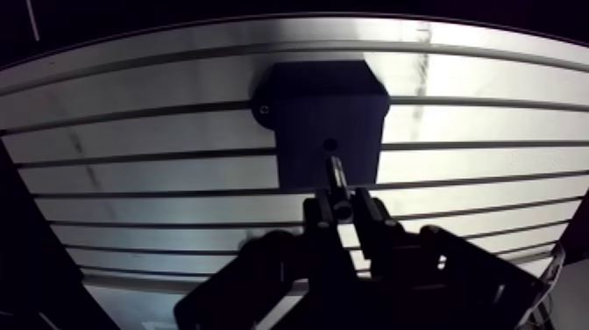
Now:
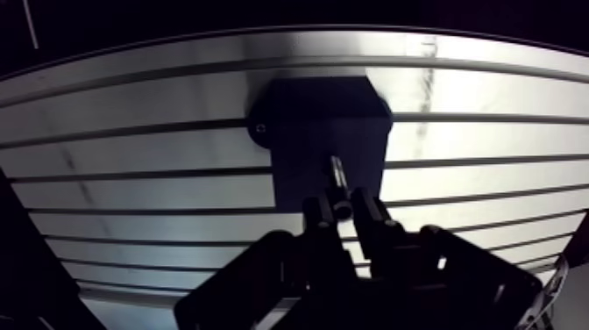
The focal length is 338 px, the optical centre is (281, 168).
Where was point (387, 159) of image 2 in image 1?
[384, 141]
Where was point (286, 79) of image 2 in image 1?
[288, 63]
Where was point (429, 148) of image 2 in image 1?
[425, 131]
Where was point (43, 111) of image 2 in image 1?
[52, 95]
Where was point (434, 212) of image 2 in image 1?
[429, 195]
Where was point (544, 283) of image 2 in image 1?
[541, 273]
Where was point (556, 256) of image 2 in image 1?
[552, 244]
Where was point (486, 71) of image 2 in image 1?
[479, 57]
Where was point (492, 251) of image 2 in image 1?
[486, 238]
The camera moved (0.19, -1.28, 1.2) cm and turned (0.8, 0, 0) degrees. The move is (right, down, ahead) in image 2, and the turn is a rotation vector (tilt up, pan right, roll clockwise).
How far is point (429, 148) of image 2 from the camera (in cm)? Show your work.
In image 1: (425, 131)
Lens distortion: too large to triangulate
Depth ≈ 28.9 cm
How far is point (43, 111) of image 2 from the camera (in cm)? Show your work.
In image 1: (52, 95)
Lens distortion: too large to triangulate
Depth ≈ 26.5 cm
